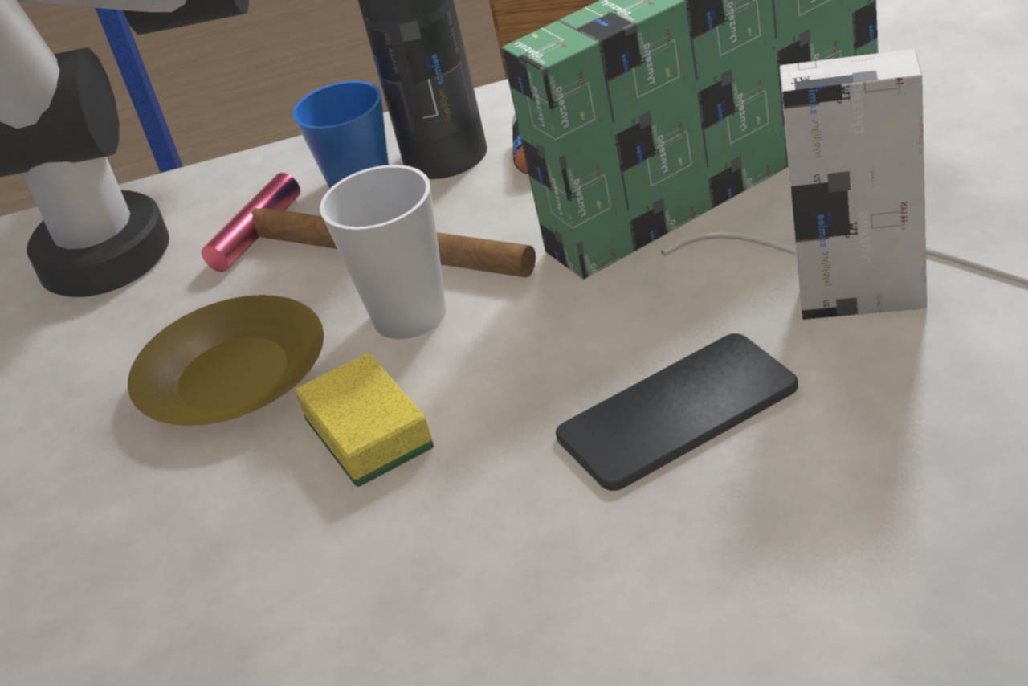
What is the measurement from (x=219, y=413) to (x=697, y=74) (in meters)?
0.428

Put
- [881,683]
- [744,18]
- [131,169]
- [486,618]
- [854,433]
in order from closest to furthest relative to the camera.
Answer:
1. [881,683]
2. [486,618]
3. [854,433]
4. [744,18]
5. [131,169]

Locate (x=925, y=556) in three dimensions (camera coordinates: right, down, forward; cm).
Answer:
(23.7, 12.3, 85.5)

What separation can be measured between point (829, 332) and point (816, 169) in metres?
0.125

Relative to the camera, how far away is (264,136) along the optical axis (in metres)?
3.384

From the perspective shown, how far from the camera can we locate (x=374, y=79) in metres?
3.500

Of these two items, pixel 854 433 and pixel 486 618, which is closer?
pixel 486 618

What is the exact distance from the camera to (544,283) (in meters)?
1.131

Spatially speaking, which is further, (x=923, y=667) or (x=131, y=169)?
(x=131, y=169)

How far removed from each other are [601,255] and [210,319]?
30.7cm

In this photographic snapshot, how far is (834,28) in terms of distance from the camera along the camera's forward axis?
3.769ft

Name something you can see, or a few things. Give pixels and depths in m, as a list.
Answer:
- phone [675, 410]: 0.979 m

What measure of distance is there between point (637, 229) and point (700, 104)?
0.105 metres

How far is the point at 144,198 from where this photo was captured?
4.196ft

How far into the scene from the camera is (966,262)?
1.049m

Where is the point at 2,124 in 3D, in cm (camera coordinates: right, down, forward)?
(-39.7, -16.9, 115.1)

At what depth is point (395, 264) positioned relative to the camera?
3.475ft

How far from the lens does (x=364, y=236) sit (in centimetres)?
104.0
